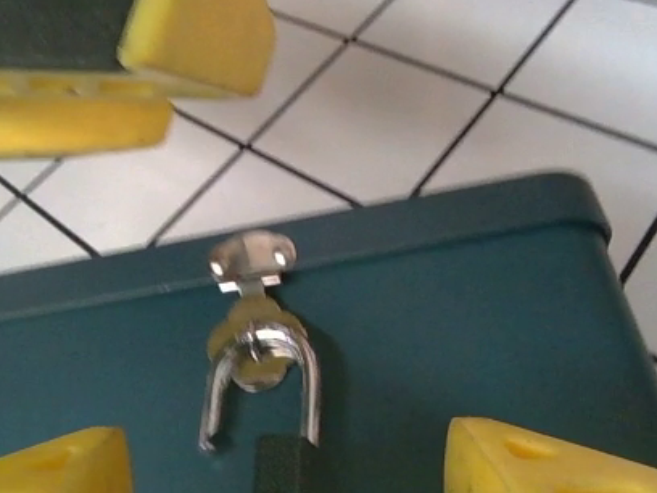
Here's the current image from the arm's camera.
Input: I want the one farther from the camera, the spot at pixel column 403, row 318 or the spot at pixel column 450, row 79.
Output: spot at pixel column 450, row 79
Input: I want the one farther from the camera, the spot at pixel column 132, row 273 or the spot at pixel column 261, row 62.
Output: spot at pixel column 132, row 273
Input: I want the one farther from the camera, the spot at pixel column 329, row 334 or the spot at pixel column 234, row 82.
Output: spot at pixel column 329, row 334
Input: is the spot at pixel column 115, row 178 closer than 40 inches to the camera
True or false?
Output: True
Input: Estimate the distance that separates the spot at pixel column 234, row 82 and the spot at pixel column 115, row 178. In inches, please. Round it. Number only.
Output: 11
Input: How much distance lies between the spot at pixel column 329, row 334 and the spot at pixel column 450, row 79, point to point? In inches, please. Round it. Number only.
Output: 10
